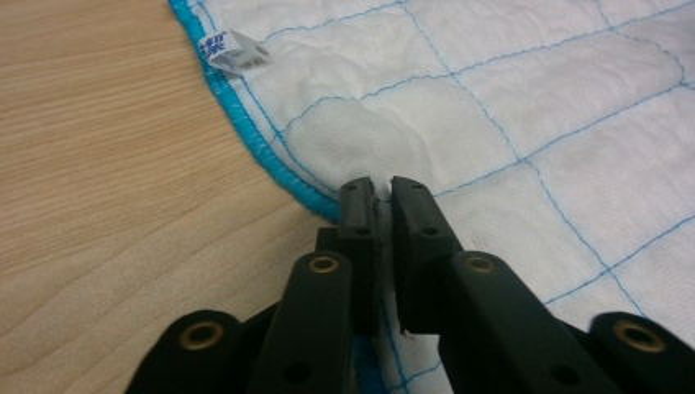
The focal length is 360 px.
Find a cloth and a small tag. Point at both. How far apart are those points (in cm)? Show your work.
Cloth: pixel (515, 102), depth ≈ 14.4 cm
Small tag: pixel (233, 53), depth ≈ 13.6 cm
Gap across the image ≈ 11.4 cm
Depth gap = 14.4 − 13.6 = 0.8 cm
Total distance = √(gap across the image² + depth gap²) = √(11.4² + 0.8²) = 11.4 cm
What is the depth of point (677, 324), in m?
0.10
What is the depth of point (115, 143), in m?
0.12
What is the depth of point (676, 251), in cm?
11.7
